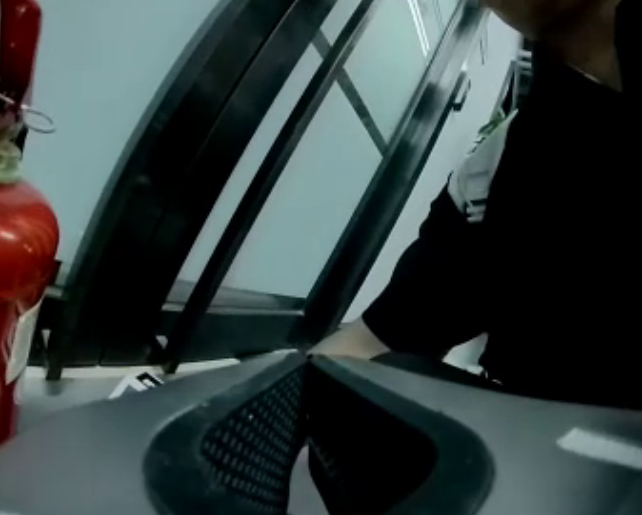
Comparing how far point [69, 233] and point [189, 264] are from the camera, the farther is point [189, 264].
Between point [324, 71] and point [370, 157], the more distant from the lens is point [370, 157].
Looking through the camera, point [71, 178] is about 32.5 cm away.
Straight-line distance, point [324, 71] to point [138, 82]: 37.2 cm.
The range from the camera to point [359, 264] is 113.2 cm.
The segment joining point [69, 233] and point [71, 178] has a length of 9.1 cm.
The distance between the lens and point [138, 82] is 32.8 cm.
